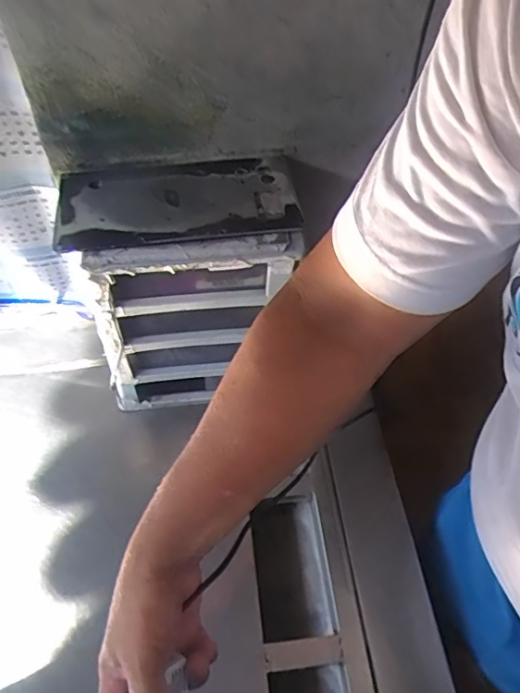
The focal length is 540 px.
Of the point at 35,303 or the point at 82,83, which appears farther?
the point at 35,303

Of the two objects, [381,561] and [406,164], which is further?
[381,561]

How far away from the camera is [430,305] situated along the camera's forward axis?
12.46 inches

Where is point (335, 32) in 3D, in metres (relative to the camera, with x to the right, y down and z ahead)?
(0.070, -0.293, 0.502)

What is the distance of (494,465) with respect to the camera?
1.188 feet

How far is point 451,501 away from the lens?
650 millimetres

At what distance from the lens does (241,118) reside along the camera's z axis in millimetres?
554

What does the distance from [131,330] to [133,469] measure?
181 mm

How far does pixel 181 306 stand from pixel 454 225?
0.324m

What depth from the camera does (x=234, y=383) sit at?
36.7cm

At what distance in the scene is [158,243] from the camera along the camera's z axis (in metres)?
0.511

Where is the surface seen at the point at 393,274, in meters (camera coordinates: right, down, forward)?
(0.076, -0.041, 0.306)

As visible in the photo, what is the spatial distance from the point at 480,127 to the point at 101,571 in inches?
21.07

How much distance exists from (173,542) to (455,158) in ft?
0.969

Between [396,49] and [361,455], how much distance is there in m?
0.433

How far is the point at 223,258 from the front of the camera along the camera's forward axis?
50.3 cm

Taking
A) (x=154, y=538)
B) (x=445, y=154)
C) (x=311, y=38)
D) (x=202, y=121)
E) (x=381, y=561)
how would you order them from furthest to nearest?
(x=381, y=561) → (x=202, y=121) → (x=311, y=38) → (x=154, y=538) → (x=445, y=154)

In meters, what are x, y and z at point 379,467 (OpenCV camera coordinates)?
(0.143, 0.144, 0.643)

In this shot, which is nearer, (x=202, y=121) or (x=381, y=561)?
(x=202, y=121)

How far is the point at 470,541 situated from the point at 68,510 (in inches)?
17.71

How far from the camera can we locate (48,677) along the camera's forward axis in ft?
1.678

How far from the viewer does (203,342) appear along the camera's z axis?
0.600 meters

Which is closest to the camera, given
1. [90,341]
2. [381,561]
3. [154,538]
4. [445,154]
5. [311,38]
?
[445,154]
